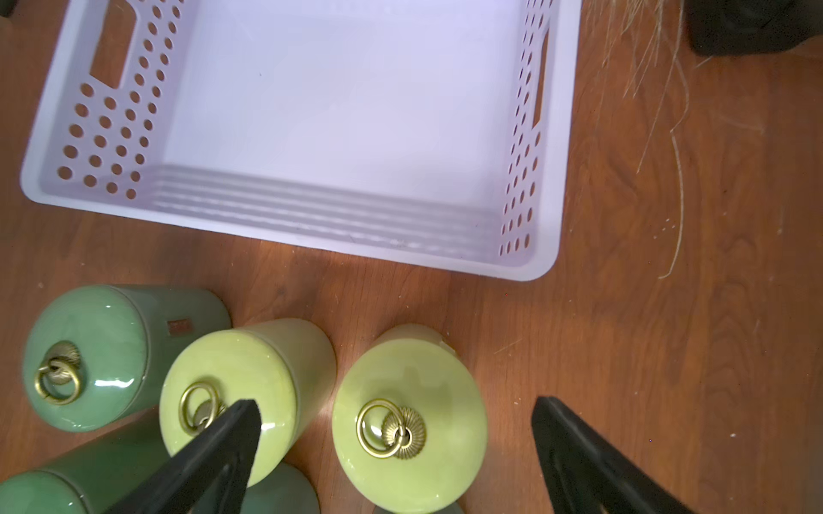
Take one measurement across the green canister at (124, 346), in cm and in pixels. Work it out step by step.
Real span ~ 7.6 cm
Edges: (99, 285), (149, 407)
Span in pixels = sqrt((149 - 99)**2 + (407 - 285)**2) = 132 px
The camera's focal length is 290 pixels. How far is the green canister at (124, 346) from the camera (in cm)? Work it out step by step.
Depth = focal length * real span / span in pixels = 290 * 7.6 / 132 = 16.7 cm
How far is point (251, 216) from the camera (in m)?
0.253
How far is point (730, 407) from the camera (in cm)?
20.8
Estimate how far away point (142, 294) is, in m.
0.184
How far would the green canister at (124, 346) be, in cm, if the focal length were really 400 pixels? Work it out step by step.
Depth = focal length * real span / span in pixels = 400 * 7.6 / 132 = 23.0 cm
